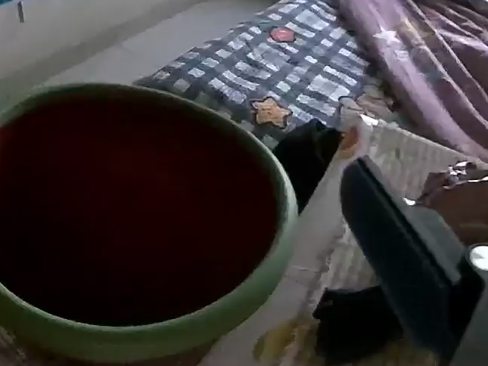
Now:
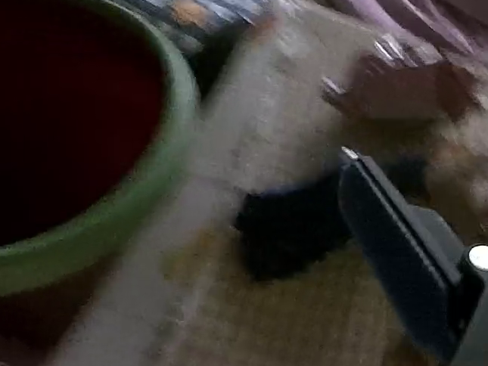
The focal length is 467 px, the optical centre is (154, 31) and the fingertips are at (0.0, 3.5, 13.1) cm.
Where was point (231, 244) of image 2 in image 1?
[311, 332]
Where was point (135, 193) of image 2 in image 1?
[239, 293]
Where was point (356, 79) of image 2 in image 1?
[425, 193]
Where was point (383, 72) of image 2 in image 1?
[449, 187]
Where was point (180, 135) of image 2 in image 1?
[282, 247]
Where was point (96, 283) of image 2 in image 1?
[196, 359]
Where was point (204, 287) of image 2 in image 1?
out of view
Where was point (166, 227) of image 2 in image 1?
[262, 320]
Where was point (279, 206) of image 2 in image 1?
[351, 299]
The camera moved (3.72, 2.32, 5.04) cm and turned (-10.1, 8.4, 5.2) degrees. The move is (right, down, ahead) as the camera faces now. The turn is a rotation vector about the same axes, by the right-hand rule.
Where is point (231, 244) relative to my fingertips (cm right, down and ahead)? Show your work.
Same point in image 1: (311, 332)
Lens distortion: too large to triangulate
Estimated depth ≈ 24.5 cm
Right of the camera ≈ 4.4 cm
Down from the camera ≈ 12.3 cm
Offset = (right, down, depth) − fingertips = (4.4, 12.3, 24.5) − (0.0, 3.5, 13.1) = (4.4, 8.8, 11.4) cm
Would closing now pinch that exact spot? no
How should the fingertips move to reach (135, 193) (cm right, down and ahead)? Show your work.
Same point in image 1: (239, 293)
Lens distortion: too large to triangulate
Estimated depth ≈ 20.2 cm
Right of the camera ≈ -0.9 cm
Down from the camera ≈ 7.4 cm
Offset = (right, down, depth) − fingertips = (-0.9, 7.4, 20.2) − (0.0, 3.5, 13.1) = (-0.9, 3.9, 7.1) cm
Would closing now pinch that exact spot? no
